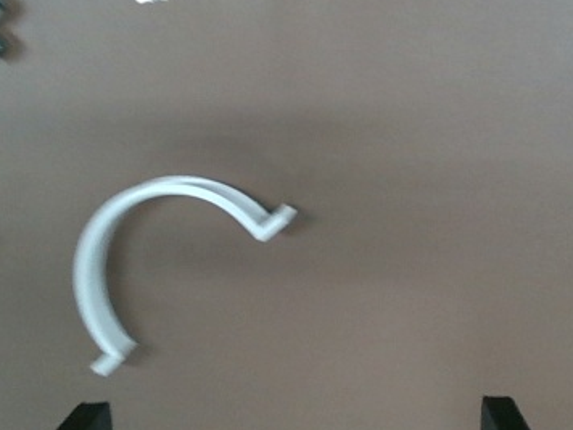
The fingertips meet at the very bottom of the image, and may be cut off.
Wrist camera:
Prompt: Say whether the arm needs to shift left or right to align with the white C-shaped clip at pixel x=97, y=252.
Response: left

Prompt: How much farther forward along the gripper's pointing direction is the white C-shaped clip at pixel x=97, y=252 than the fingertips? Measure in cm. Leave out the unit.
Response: 30.2

